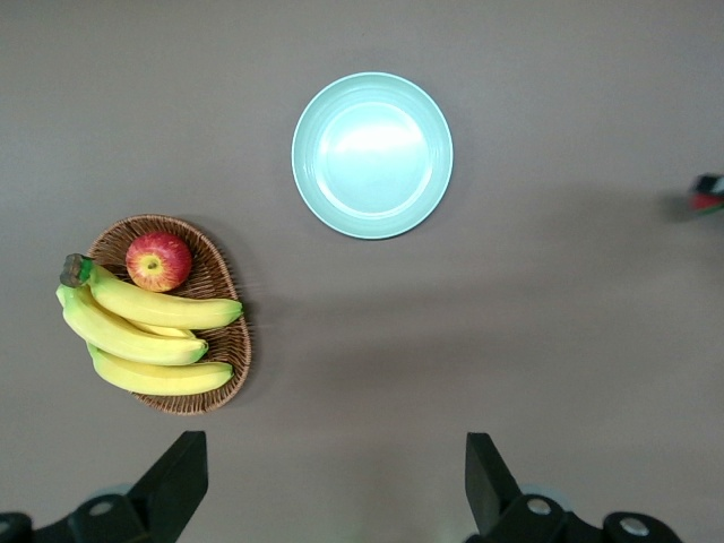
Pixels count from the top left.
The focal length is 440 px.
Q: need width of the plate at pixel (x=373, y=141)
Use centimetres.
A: 19.4 cm
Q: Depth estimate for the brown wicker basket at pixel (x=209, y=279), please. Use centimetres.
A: 58.1 cm
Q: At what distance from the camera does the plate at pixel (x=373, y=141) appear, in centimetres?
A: 54.6 cm
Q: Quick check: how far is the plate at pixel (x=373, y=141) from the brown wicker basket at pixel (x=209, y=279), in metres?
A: 0.279 m
